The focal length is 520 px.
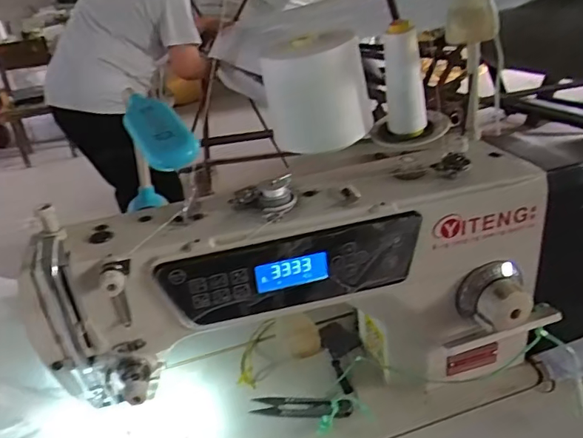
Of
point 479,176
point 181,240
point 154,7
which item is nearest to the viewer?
point 181,240

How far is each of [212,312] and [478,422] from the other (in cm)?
27.3

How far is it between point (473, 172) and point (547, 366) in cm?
20.6

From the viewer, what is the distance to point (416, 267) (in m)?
0.428

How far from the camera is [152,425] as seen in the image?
491 millimetres

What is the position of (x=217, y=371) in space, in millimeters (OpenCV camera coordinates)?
(-78, 162, 547)

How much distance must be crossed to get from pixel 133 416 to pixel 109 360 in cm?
12.3

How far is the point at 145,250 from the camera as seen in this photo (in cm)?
36.9

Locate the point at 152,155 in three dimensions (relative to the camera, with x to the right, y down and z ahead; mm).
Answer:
(-71, -32, 263)

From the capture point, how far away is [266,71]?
2.375ft

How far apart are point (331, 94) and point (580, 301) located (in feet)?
1.321

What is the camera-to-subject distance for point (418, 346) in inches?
18.33

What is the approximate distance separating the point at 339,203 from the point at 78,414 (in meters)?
0.310

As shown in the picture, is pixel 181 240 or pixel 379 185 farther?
pixel 379 185

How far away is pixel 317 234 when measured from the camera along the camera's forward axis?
393mm

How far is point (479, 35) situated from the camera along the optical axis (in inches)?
25.30

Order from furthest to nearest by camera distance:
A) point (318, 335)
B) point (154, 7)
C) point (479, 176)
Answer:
point (154, 7), point (318, 335), point (479, 176)

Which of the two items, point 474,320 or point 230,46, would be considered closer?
point 474,320

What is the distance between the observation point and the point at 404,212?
39.9 centimetres

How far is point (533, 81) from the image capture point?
198.9 centimetres

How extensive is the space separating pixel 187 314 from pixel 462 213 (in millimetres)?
230

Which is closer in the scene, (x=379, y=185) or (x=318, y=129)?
(x=379, y=185)

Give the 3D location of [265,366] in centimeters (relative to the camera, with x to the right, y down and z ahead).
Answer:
(-2.8, 15.5, 54.1)
